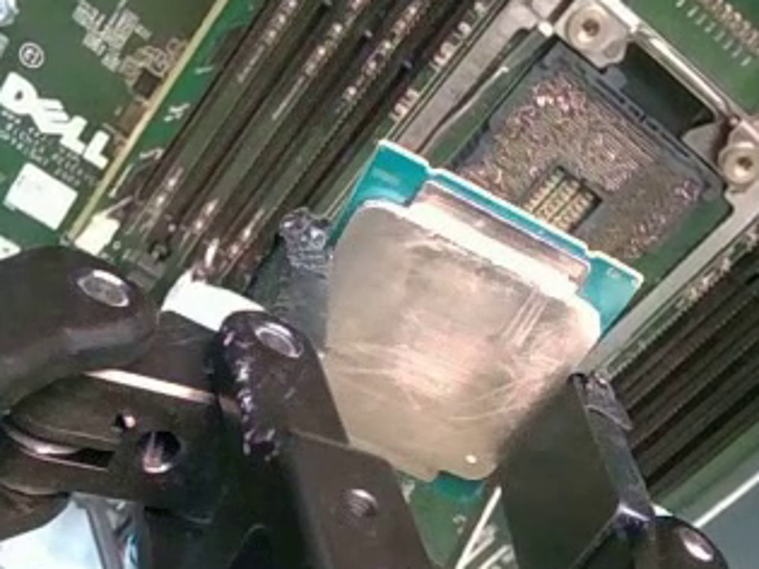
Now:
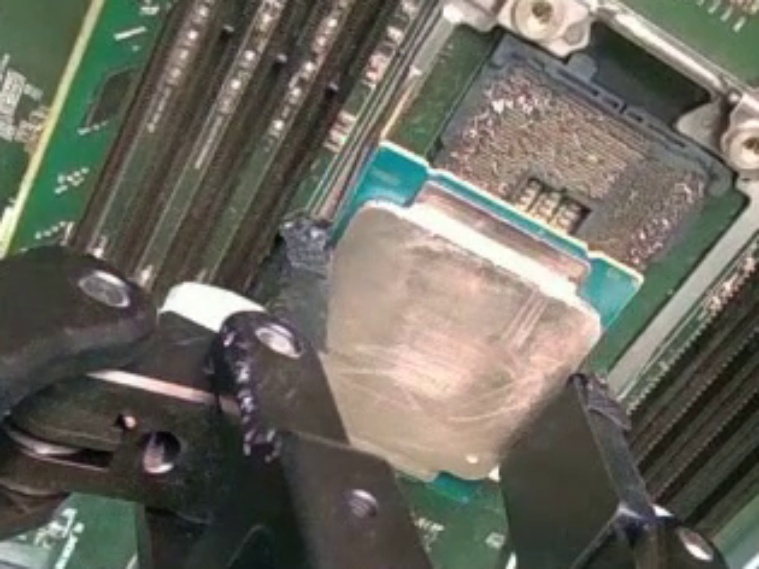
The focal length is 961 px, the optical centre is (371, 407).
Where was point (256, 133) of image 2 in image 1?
[333, 95]
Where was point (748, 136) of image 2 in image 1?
[740, 154]
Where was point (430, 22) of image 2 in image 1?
[495, 23]
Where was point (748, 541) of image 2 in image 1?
[692, 507]
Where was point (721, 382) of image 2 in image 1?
[688, 363]
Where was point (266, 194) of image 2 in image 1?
[331, 150]
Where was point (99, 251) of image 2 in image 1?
[177, 180]
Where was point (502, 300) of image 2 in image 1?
moved
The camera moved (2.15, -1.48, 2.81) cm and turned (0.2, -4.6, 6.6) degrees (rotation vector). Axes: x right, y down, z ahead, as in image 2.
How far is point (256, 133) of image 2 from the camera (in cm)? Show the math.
In image 1: (333, 95)
Lens distortion: small
With the camera's turn undone = (333, 95) rotated by (-0.2, 4.6, -6.6) degrees = (375, 101)
Parallax in x = 375 - 256 = 119 px
Pixels from centre = 375 - 371 = 4 px
Depth = (focal length · move right - pixels from centre · move ahead) / parallax = (961 · 2.15 - 4 · 2.81) / 119 = (2066.15 - 11.24) / 119 = 2054.91 / 119 = 17.3 cm
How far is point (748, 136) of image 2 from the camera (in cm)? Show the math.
In image 1: (740, 154)
Lens distortion: small
With the camera's turn undone = (740, 154) rotated by (-0.2, 4.6, -6.6) degrees = (798, 103)
Parallax in x = 798 - 748 = 50 px
Pixels from centre = 798 - 371 = 427 px
Depth = (focal length · move right - pixels from centre · move ahead) / parallax = (961 · 2.15 - 427 · 2.81) / 50 = (2066.15 - 1199.87) / 50 = 866.28 / 50 = 17.3 cm
